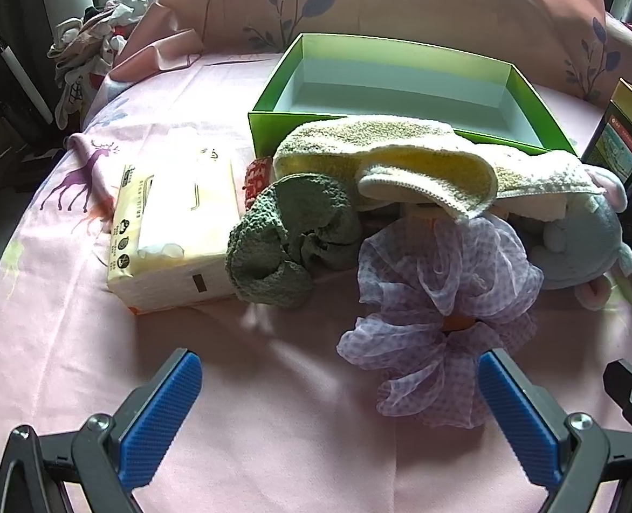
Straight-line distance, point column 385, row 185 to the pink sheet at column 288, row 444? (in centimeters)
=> 14.8
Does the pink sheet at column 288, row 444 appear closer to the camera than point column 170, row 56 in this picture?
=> yes
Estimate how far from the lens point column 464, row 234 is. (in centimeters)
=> 14.0
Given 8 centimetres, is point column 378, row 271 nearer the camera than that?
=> no
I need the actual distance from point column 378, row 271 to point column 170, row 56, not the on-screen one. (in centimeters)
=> 52.1
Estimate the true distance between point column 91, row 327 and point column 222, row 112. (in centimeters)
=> 27.3
